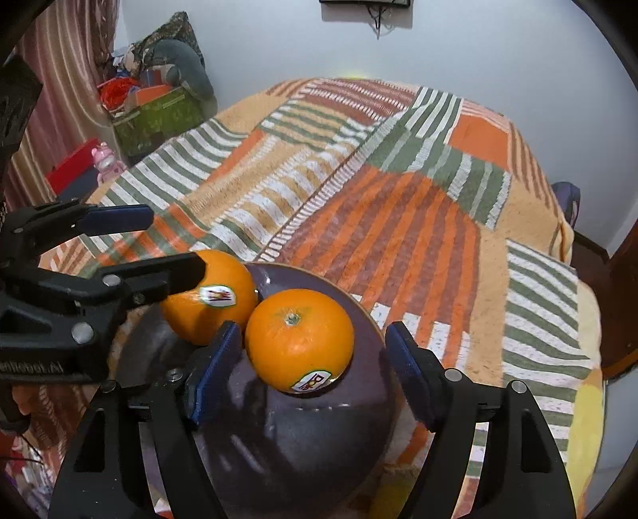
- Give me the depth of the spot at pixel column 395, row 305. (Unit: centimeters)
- Around 17.5 centimeters
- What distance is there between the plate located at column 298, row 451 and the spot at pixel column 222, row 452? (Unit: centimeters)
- Around 4.8 centimeters
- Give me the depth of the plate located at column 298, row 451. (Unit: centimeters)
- Around 11.3 centimeters
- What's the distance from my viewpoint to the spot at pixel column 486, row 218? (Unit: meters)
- Around 0.259 meters
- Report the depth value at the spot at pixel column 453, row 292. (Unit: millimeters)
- Around 175 millimeters
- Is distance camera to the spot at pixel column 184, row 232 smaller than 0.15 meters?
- No
